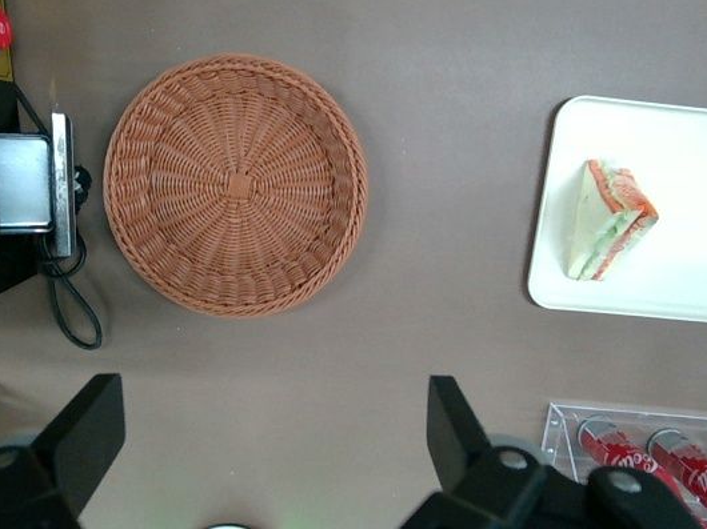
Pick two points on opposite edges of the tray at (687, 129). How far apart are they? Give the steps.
True size ≈ 26.8 cm
Opposite edges: (632, 315), (651, 102)
Size in pixels = √((651 − 632)² + (315 − 102)²) = 214 px
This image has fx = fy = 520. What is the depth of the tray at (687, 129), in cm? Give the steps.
Depth = focal length × true size / size in pixels = 520 × 26.8 / 214 = 65.1 cm
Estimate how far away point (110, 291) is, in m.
0.647
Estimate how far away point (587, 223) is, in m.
0.601
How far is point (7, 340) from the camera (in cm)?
65.6
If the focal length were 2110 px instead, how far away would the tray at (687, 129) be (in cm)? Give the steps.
Depth = focal length × true size / size in pixels = 2110 × 26.8 / 214 = 264.2 cm
